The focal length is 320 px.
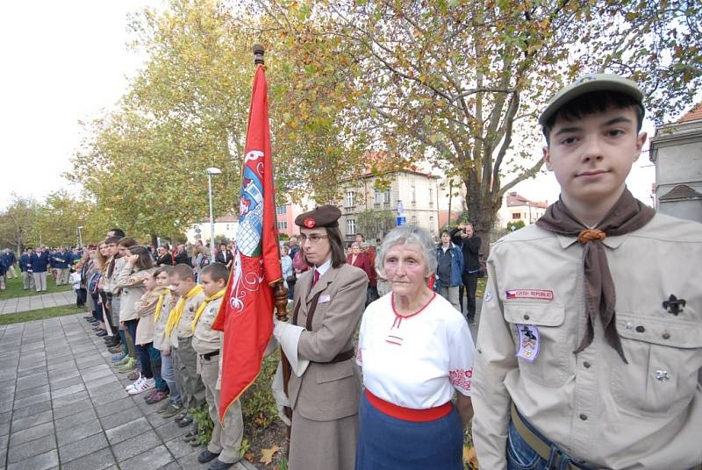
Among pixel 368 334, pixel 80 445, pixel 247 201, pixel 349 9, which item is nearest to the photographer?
pixel 368 334

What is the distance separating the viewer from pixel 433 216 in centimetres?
4750

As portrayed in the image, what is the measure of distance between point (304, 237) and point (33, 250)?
22.5 m

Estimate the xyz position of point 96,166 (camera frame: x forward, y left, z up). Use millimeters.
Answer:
(20578, 16308, 4407)

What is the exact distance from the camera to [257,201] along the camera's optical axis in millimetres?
2676

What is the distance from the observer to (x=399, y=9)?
19.2 ft

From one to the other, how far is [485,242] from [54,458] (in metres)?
13.5

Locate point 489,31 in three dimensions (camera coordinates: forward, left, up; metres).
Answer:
(5.43, -2.33, 3.45)

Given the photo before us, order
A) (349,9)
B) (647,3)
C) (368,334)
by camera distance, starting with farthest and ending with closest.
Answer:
(349,9)
(647,3)
(368,334)

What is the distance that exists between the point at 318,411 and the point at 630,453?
66.7 inches

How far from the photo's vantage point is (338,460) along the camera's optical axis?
7.18ft

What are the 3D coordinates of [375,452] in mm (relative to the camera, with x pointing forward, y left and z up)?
(1830, -137, -1241)

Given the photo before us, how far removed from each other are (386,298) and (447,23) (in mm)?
5695

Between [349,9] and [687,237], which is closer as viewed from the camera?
[687,237]

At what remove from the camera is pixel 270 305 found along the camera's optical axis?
2637mm

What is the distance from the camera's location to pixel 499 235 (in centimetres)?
2744

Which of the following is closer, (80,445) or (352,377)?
(352,377)

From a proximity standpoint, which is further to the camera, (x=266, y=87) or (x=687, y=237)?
(x=266, y=87)

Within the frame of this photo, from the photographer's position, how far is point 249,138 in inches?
107

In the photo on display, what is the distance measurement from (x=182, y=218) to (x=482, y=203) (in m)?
16.5

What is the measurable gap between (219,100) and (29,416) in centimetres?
1486

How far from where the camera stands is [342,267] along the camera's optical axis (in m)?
2.43

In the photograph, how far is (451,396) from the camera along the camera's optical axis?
5.83ft
